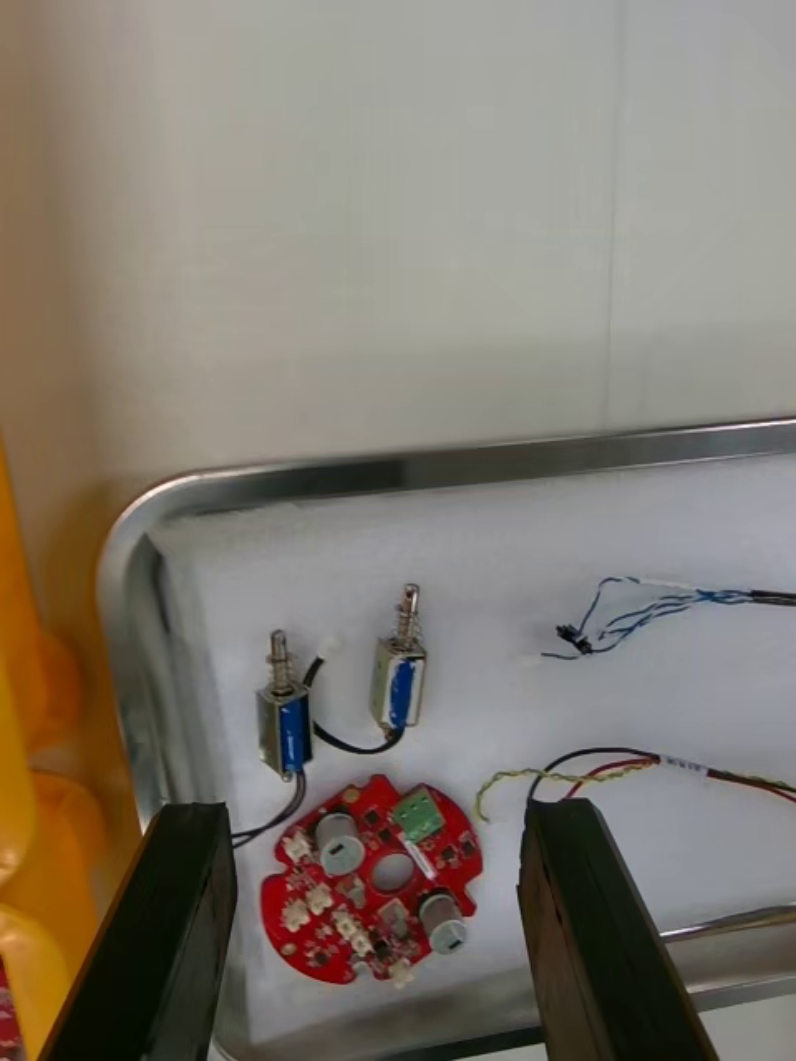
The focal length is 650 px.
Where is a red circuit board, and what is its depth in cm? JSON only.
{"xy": [314, 922], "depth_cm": 25.3}
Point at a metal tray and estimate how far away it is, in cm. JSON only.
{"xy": [165, 753], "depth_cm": 22.4}
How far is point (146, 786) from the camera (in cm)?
21.8
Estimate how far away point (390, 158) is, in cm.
20.4
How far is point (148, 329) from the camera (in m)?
0.21
